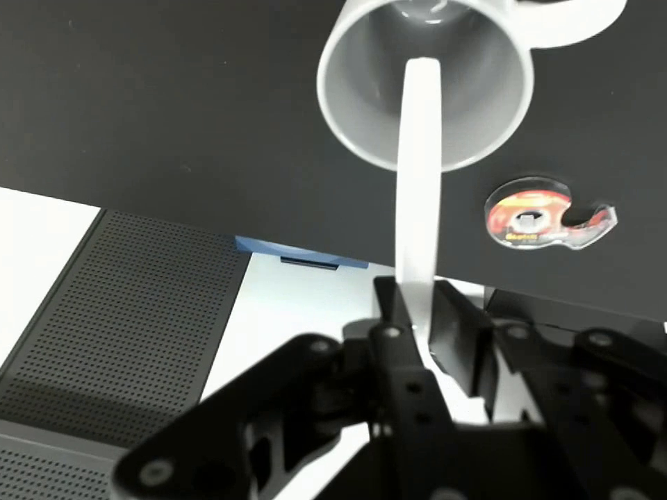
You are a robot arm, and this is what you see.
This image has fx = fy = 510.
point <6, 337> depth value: 863 mm
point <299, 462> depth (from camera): 113 mm
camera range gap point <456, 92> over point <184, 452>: 160 mm
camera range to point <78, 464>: 704 mm
